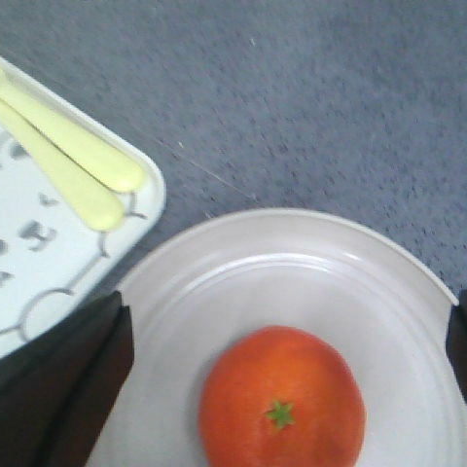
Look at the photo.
Suppose you drive the end effector forward by 3 inches. Would you still come up short of the plate at <245, 271>? Return a boolean.
=> true
How far left/right must the TCP travel to sit in line with the plate at <245, 271>? Tell me briefly.
=> Best guess: 0.8 inches to the left.
